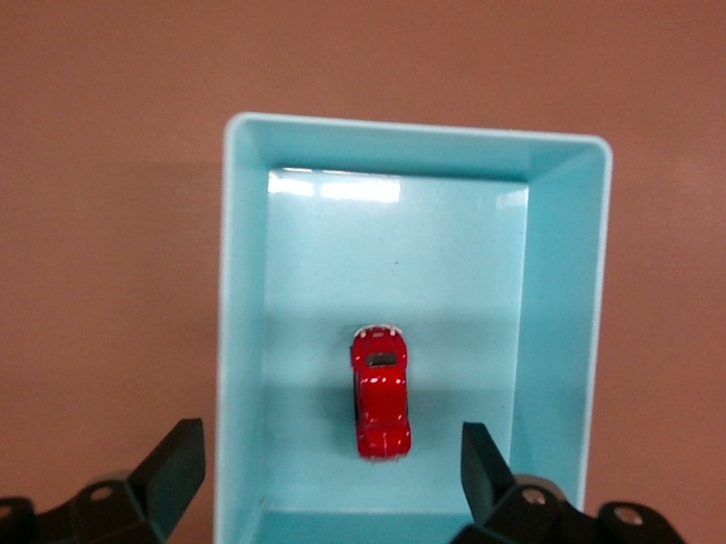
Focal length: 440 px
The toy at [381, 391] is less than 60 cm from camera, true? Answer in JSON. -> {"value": true}
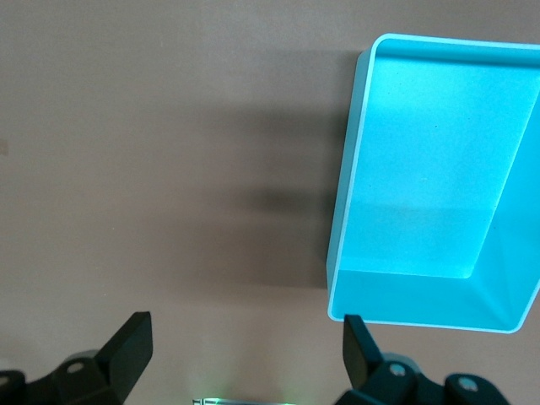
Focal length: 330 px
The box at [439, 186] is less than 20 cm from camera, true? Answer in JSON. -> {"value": false}
